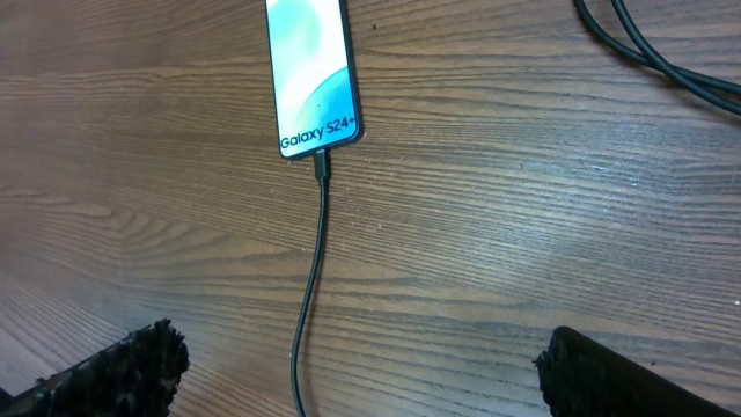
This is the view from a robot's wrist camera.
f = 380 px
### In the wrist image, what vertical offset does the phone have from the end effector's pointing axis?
3.5 cm up.

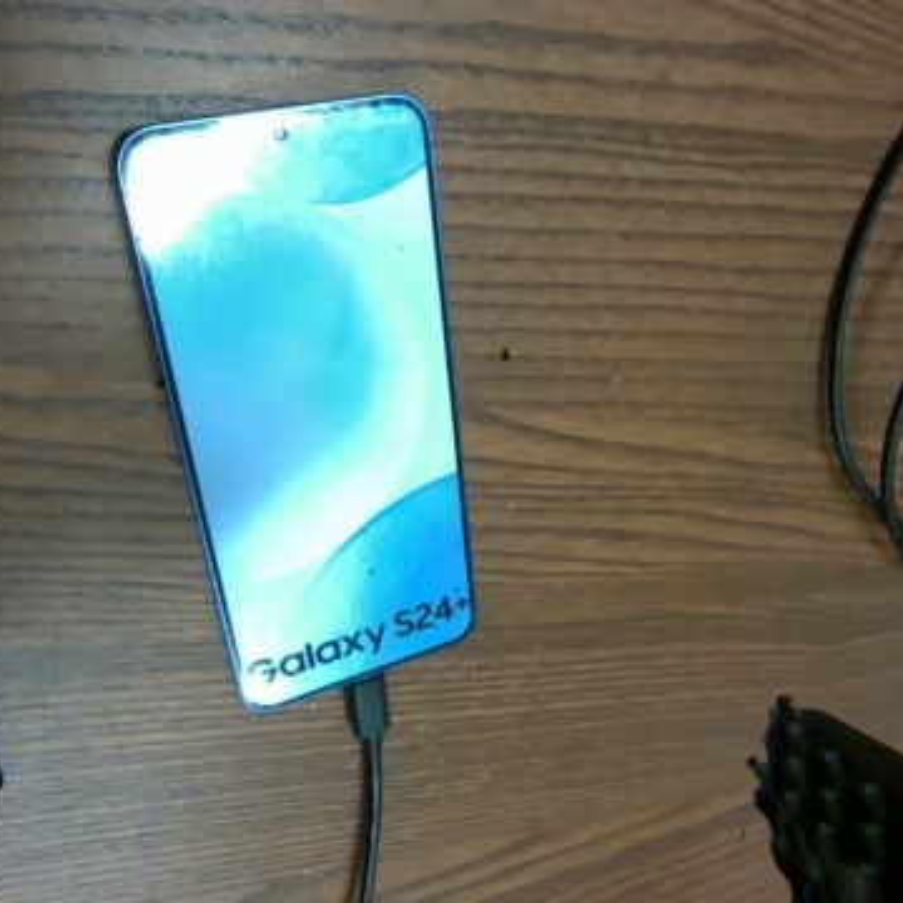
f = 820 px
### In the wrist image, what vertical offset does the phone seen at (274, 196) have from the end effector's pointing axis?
4.2 cm up.

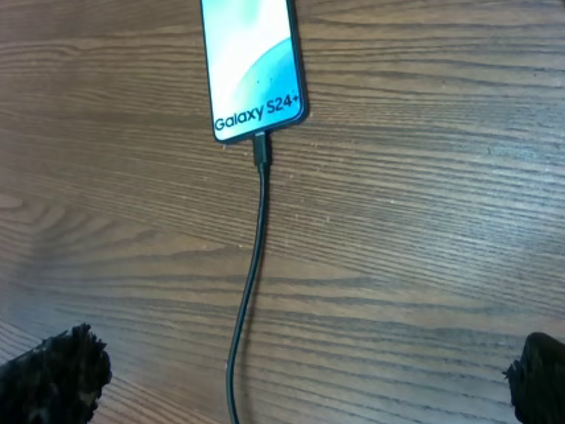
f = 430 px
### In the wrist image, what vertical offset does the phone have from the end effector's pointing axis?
3.0 cm up.

